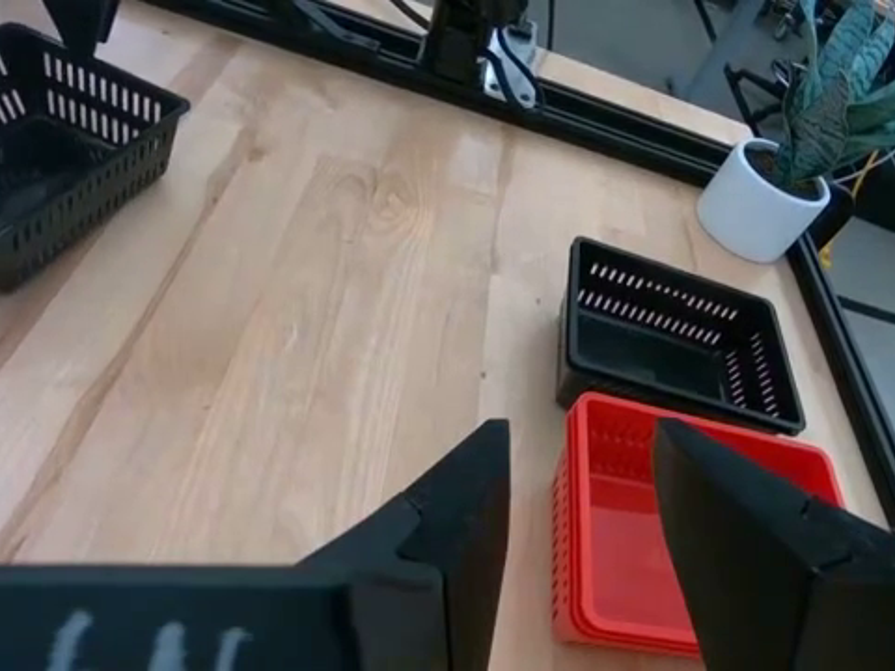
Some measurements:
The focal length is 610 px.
### Turning the image 90 degrees clockwise, in which half would the black basket at (49, 129) land, top or bottom?
top

### Which side of the frame, left or right, holds the black basket at (49, 129)?
left

### Is the red basket at (618, 595) closer to the image's left edge than to its right edge?
no

